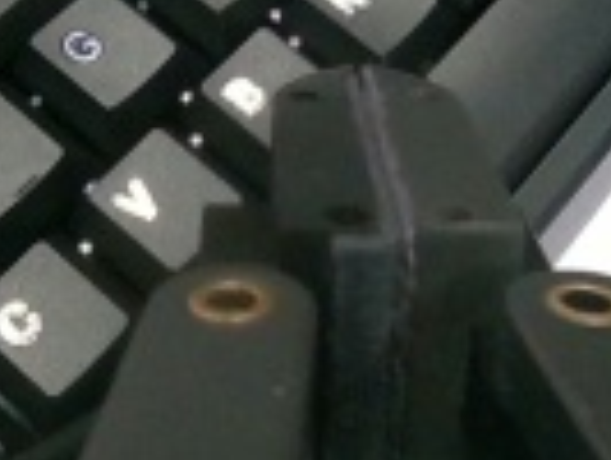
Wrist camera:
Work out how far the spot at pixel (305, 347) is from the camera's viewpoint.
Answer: roughly 7.4 cm
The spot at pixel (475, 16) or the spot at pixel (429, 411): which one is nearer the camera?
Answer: the spot at pixel (429, 411)
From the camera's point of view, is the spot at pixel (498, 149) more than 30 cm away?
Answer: no
